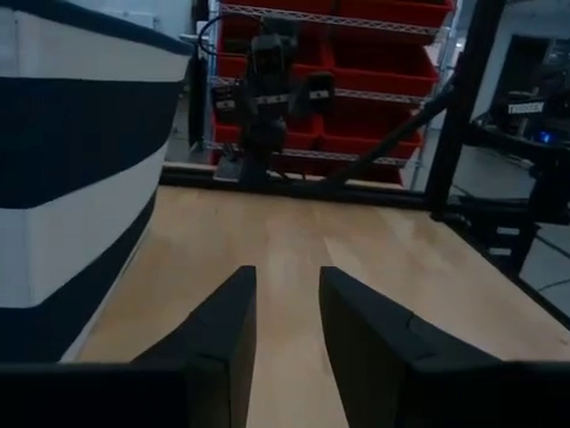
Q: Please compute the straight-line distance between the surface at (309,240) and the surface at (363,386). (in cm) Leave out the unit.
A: 50.2
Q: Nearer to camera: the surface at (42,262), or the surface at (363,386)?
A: surface at (363,386)
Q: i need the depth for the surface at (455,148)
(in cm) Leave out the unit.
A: 73.6
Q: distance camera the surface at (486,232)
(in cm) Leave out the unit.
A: 80.2
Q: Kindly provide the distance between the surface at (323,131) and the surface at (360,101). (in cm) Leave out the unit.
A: 25.6
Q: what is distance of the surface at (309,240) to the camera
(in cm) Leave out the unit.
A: 57.9
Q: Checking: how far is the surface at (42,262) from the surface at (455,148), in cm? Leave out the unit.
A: 71.1
